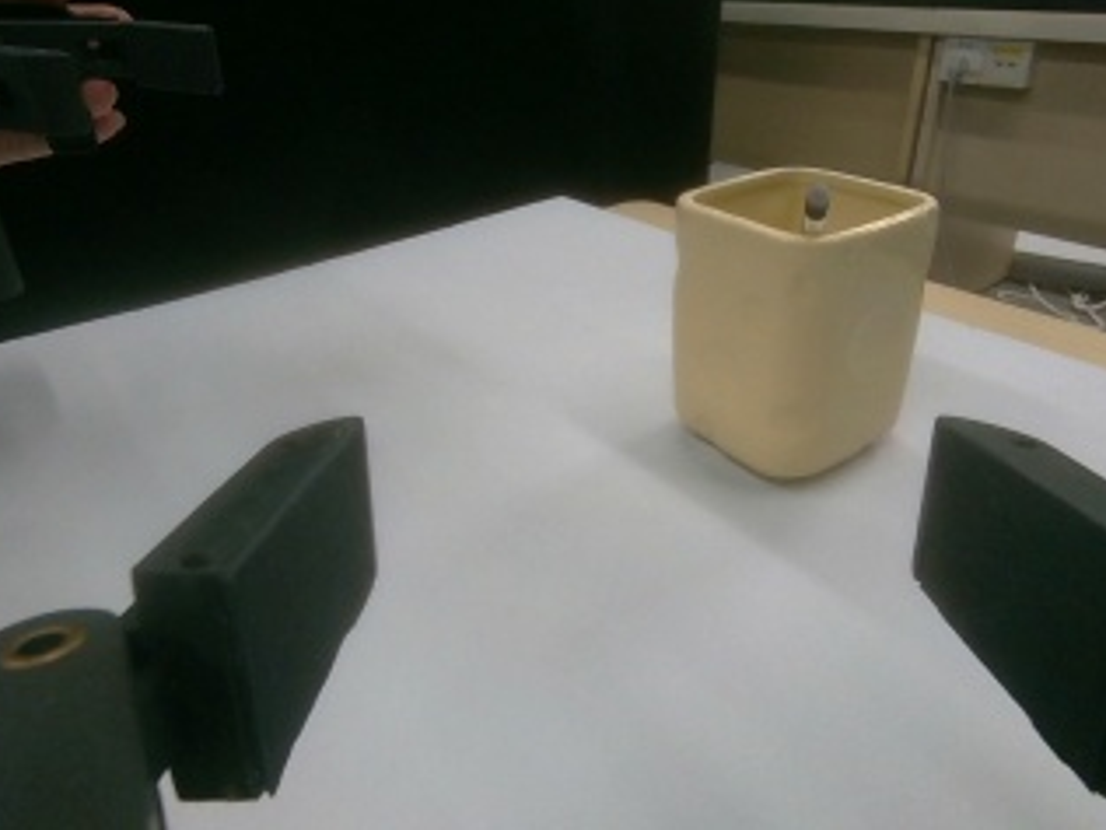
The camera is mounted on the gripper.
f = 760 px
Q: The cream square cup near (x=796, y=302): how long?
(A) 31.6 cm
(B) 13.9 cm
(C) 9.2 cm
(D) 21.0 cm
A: (B) 13.9 cm
